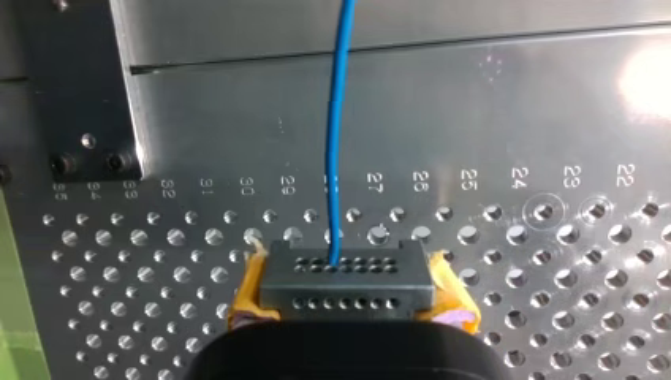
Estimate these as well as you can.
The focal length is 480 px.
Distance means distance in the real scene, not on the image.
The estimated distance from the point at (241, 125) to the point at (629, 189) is 16cm.
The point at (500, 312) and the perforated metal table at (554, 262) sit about 3cm from each other.
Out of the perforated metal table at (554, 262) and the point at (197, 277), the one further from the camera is the point at (197, 277).
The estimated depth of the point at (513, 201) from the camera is 20cm.
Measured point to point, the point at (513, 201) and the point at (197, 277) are 16cm apart.
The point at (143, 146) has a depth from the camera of 22cm.
